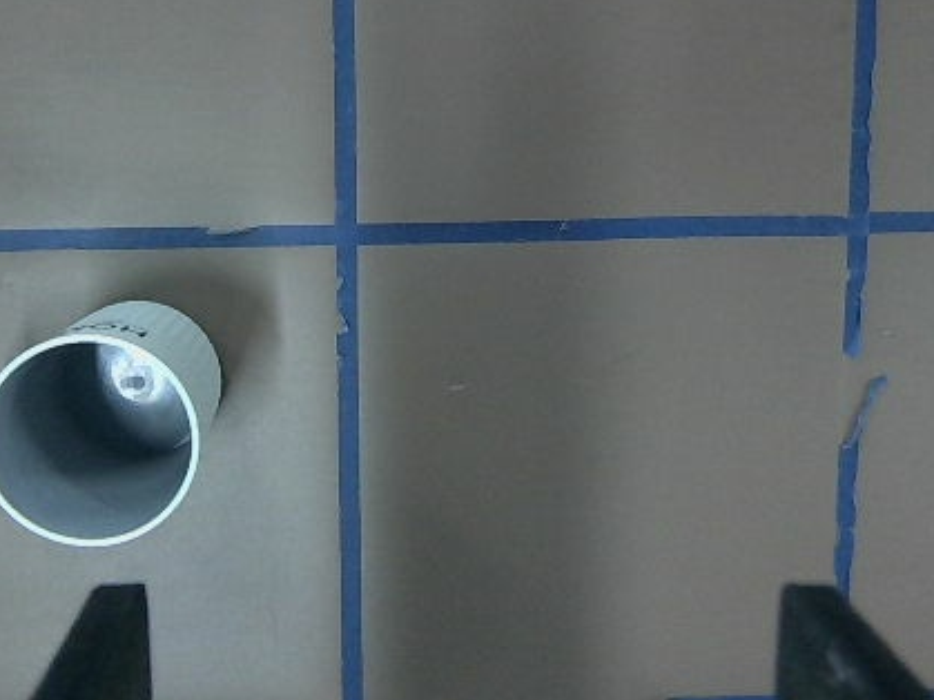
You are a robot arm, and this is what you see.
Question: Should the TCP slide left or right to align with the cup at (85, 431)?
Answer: Left.

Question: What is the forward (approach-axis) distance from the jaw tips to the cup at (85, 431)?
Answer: Around 31.5 centimeters.

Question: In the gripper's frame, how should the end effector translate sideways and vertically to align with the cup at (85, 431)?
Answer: 15.0 centimeters left; 6.8 centimeters down.

